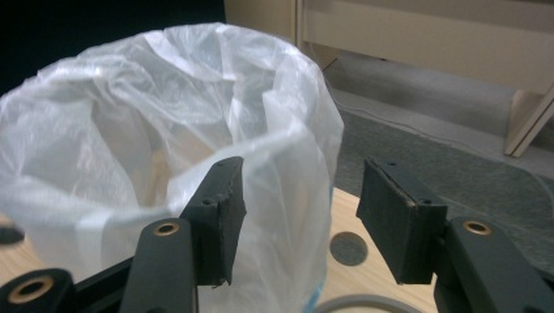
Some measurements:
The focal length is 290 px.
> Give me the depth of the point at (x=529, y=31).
106 centimetres
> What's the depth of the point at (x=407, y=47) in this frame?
133 centimetres
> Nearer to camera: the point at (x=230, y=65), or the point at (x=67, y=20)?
the point at (x=230, y=65)
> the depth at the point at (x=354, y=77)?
191 centimetres
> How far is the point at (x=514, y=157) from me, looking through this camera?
135 centimetres
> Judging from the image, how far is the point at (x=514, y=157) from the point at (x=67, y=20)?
199 centimetres
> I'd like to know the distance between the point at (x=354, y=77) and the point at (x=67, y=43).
157 centimetres
